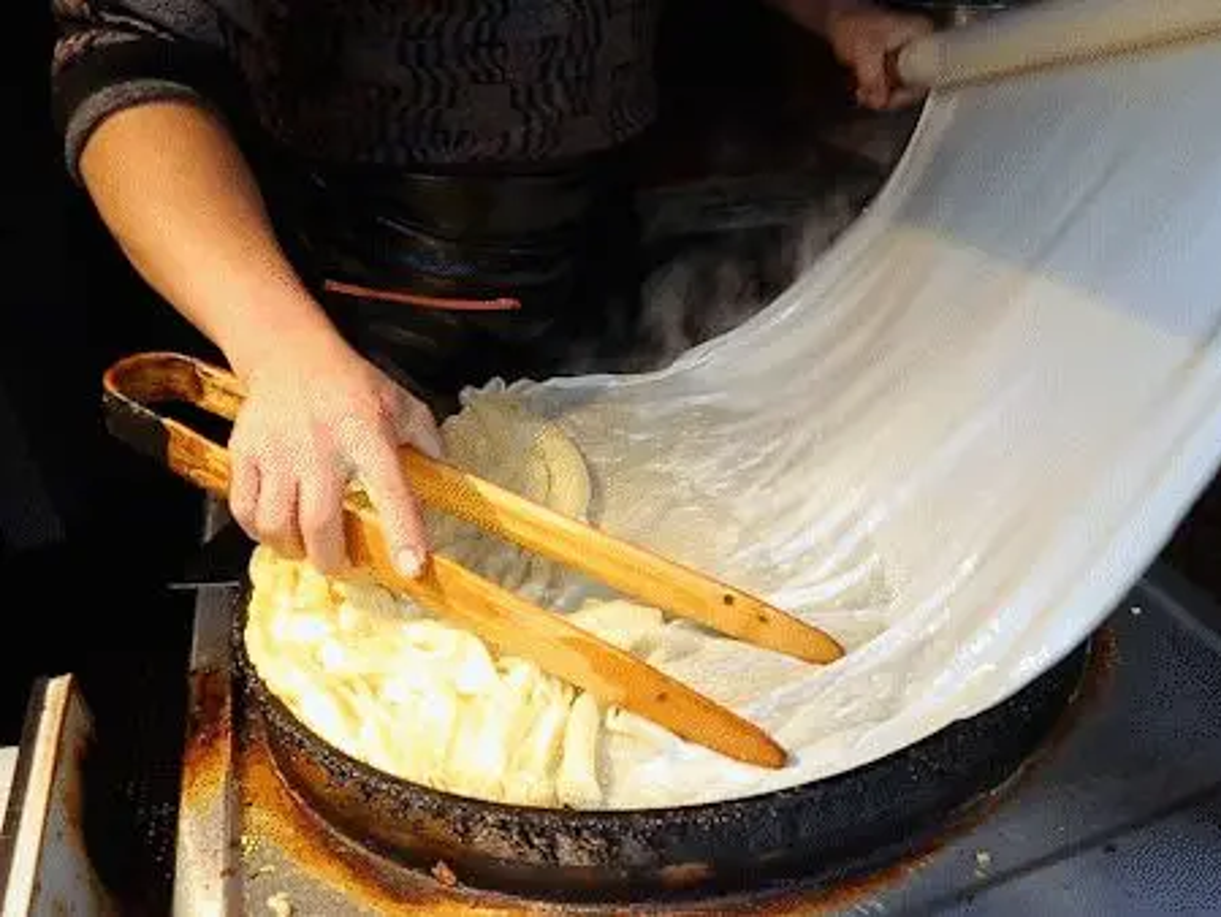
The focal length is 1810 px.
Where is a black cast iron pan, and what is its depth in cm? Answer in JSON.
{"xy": [674, 836], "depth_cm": 87.6}
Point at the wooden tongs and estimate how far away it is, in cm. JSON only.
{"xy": [478, 592], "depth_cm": 88.5}
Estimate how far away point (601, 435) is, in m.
1.219
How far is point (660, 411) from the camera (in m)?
1.250
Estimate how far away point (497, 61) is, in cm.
112.8
